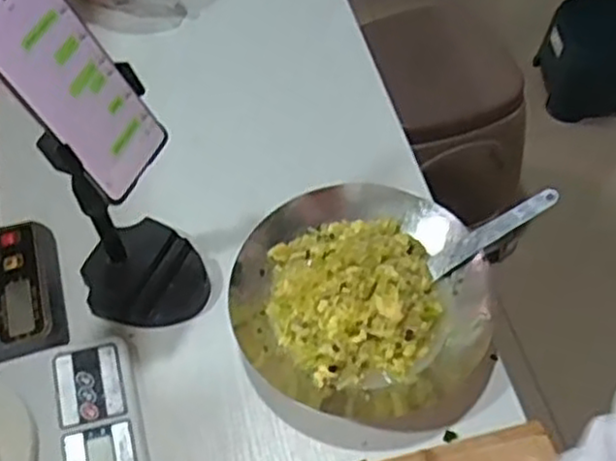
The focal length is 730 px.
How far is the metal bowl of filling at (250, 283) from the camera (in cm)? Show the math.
Edge pixels: (228, 307), (491, 307)
True size ~ 23.4 cm
Size in the image = 491 - 228 = 263 px
Distance = focal length * true size / size in the image = 730 * 23.4 / 263 = 65.0 cm
